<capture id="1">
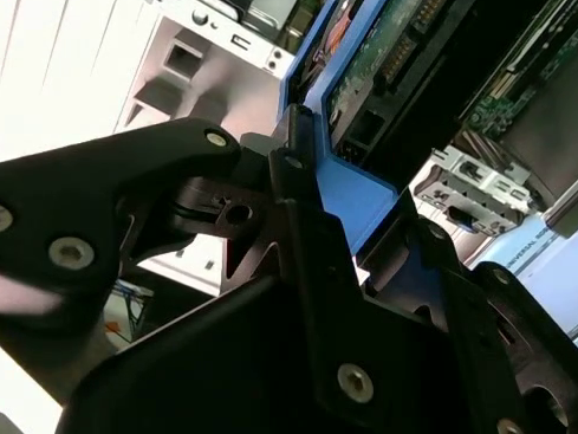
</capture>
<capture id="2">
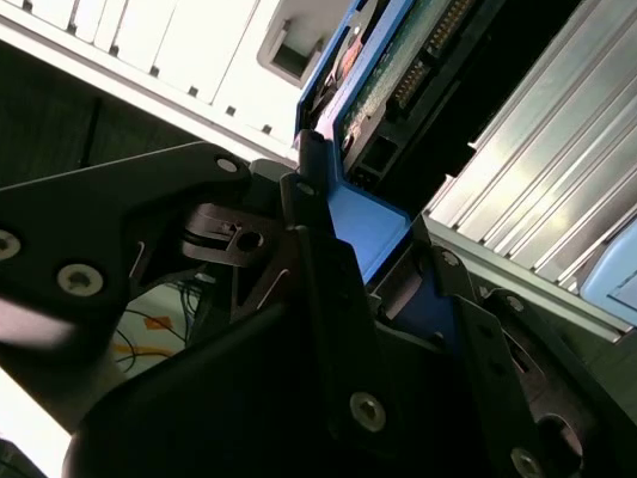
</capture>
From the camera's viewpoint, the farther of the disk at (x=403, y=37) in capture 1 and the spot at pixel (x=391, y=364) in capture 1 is the disk at (x=403, y=37) in capture 1.
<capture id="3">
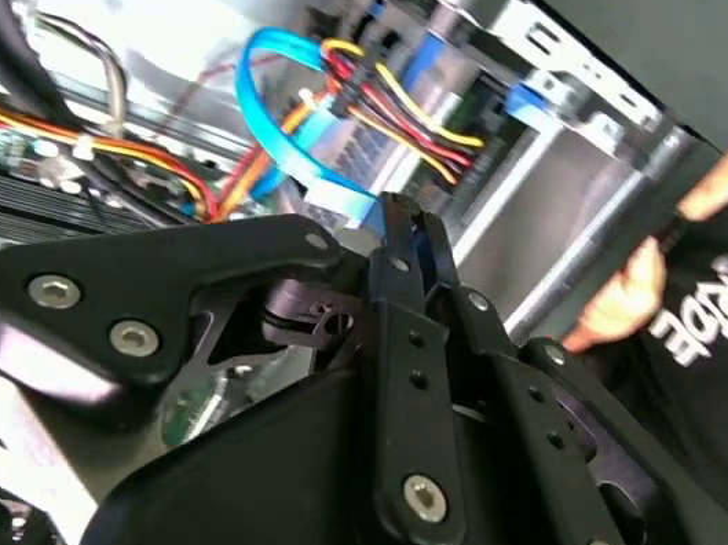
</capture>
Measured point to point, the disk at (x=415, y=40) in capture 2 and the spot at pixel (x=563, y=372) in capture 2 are 9.0 cm apart.
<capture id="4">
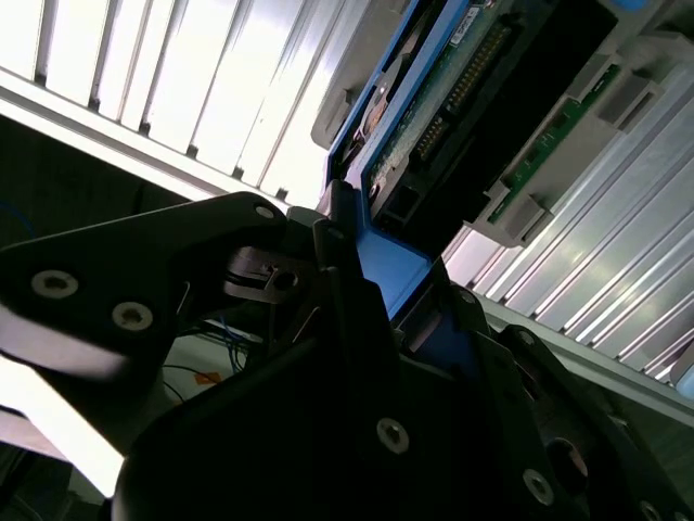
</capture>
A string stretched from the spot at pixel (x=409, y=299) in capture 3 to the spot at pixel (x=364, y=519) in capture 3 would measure 5.4 cm.
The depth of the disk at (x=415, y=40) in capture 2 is 12.4 cm.
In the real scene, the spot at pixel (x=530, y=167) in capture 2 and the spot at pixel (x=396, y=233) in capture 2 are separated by 41.8 cm, point to point.
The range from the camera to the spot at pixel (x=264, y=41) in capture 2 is 41.2 cm.
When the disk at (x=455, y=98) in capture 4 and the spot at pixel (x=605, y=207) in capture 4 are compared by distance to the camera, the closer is the disk at (x=455, y=98) in capture 4.
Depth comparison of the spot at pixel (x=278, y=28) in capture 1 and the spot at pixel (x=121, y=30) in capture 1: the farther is the spot at pixel (x=121, y=30) in capture 1.
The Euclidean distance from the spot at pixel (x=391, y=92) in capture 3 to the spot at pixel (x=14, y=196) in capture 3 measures 21.7 cm.
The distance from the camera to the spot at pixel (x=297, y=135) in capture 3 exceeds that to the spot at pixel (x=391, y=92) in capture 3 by 8.4 cm.
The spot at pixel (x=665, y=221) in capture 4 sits 37.4 cm from the camera.
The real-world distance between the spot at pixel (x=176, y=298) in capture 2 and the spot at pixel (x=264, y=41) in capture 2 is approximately 120.6 cm.
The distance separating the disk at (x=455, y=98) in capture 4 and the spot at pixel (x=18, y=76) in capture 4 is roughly 35.7 cm.
